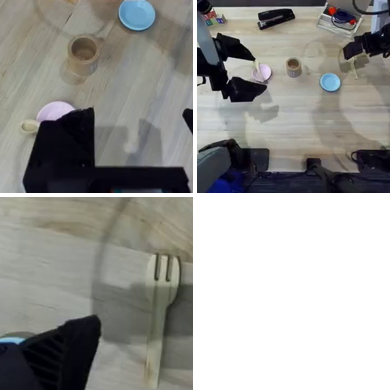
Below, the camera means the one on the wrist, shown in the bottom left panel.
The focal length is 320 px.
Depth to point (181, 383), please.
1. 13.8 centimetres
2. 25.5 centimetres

2

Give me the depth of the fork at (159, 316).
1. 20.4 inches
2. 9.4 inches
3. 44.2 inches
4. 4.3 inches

2

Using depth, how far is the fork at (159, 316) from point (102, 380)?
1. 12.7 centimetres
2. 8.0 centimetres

2

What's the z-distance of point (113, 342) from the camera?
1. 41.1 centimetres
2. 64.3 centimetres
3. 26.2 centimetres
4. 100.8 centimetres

3

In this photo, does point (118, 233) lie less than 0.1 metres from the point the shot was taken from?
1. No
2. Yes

1

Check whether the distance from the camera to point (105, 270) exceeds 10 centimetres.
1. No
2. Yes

2

